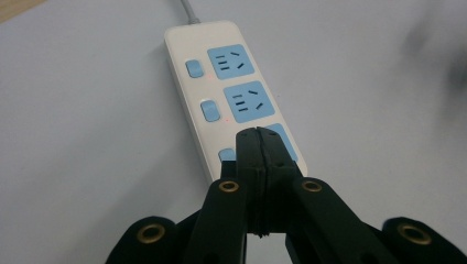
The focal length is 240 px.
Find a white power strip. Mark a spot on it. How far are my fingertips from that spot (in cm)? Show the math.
Where the fingertips would meet: at (253, 147), depth: about 11.4 cm
White power strip: at (226, 96), depth: about 19.4 cm
Ahead = object depth - fingertip depth = 19.4 - 11.4 = 8.0 cm
Right of the fingertips: about -1.5 cm
Down from the fingertips: about -3.7 cm
Total distance = sqrt(ahead^2 + right^2 + down^2) = sqrt(8.0^2 + (-1.5)^2 + (-3.7)^2) = 8.9 cm
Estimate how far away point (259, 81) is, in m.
0.205
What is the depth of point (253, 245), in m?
0.179
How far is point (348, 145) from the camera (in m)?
0.229
